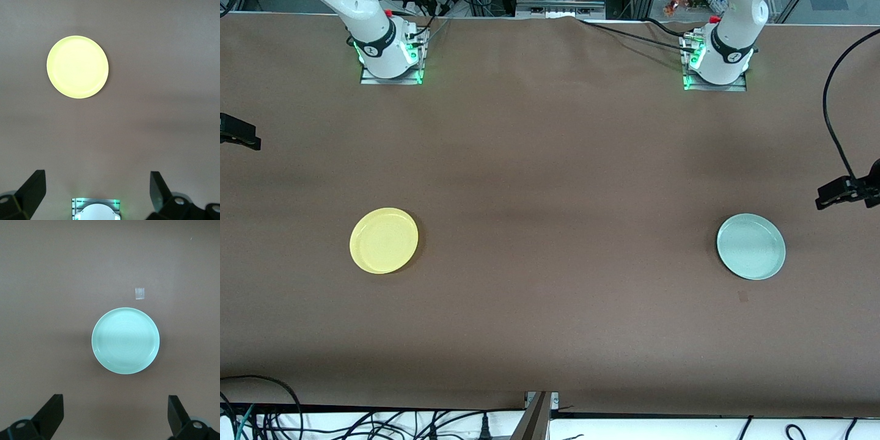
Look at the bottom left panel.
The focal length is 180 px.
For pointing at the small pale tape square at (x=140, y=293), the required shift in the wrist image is up.
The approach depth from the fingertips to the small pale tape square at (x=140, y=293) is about 0.33 metres.
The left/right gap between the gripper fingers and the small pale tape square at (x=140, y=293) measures 0.04 metres to the right.
